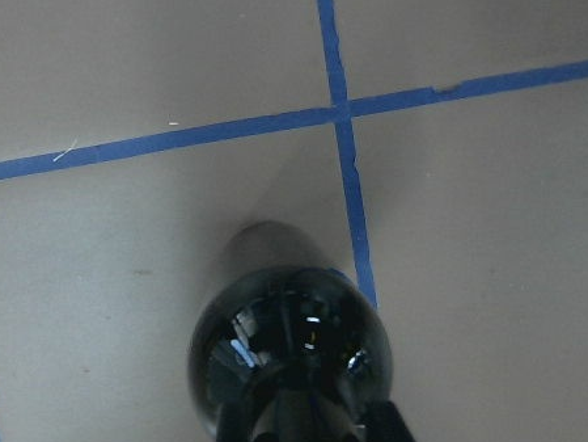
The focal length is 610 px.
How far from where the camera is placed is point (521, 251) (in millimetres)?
368

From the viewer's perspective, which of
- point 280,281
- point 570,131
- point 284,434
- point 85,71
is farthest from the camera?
point 570,131

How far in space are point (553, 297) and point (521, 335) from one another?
3.0 centimetres

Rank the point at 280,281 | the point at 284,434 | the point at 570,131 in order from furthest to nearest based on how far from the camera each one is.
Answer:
the point at 570,131 → the point at 280,281 → the point at 284,434

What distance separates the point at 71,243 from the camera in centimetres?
35.1

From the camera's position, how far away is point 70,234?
0.350m

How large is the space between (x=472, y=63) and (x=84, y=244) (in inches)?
9.75

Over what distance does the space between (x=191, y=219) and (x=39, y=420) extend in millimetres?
156

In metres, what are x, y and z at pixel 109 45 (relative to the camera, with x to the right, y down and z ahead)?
(-0.104, -0.099, 0.337)

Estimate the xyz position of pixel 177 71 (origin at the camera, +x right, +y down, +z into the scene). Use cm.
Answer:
(-6.6, -8.5, 34.1)

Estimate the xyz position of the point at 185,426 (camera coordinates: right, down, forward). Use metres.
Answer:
(-0.067, 0.127, 0.370)

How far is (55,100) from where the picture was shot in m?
0.339

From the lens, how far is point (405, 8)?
34.5 cm

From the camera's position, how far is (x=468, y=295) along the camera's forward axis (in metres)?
0.370

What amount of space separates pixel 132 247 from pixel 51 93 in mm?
99

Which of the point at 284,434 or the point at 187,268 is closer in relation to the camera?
the point at 284,434

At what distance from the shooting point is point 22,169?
1.126 feet

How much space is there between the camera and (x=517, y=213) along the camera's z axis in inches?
14.37

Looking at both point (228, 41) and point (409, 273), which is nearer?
point (228, 41)

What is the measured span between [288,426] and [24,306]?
0.257 metres

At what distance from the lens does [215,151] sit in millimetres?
349

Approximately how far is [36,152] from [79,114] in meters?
0.034
